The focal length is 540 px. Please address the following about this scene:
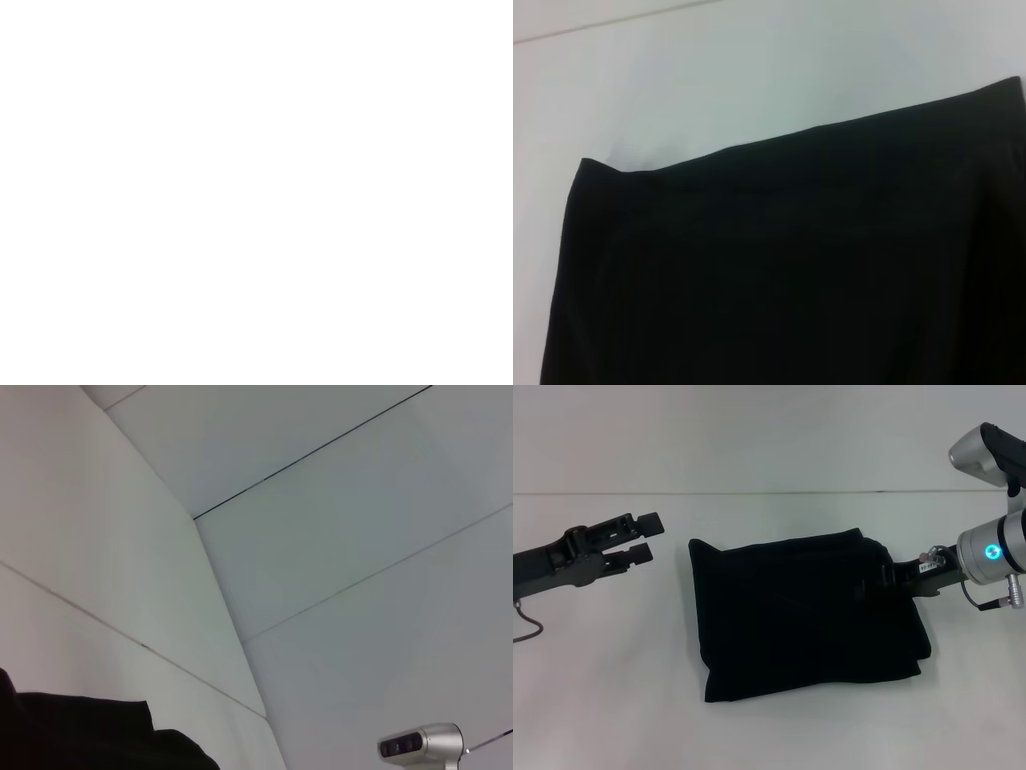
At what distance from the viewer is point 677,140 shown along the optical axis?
0.36 meters

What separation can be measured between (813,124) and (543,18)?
13.29 inches

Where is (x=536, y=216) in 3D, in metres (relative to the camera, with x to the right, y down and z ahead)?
(-0.174, 0.018, 0.407)

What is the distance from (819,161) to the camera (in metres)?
0.29

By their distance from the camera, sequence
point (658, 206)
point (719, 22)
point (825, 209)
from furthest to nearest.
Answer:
1. point (719, 22)
2. point (658, 206)
3. point (825, 209)

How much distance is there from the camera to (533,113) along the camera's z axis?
0.46m

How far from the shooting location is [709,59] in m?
0.37

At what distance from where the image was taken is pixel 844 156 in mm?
283

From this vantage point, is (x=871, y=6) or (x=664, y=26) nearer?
(x=871, y=6)

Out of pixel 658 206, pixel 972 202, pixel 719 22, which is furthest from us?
pixel 719 22

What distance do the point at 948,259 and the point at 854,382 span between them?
6.8cm

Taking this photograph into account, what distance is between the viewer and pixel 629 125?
38.9 centimetres

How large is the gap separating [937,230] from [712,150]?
0.15 meters

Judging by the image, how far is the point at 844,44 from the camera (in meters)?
0.31

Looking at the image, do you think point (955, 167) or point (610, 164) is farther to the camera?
point (610, 164)

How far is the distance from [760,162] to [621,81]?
0.16 m

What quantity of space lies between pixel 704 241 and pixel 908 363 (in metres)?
0.13

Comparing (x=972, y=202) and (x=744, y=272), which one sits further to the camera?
(x=744, y=272)

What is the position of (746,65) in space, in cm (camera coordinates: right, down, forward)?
(-1.5, -8.2, 34.8)

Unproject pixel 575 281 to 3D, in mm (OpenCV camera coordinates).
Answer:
(-110, 50, 308)

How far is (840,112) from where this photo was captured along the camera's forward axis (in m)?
0.30

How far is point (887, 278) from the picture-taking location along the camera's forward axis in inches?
9.77

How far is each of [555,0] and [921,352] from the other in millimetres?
460
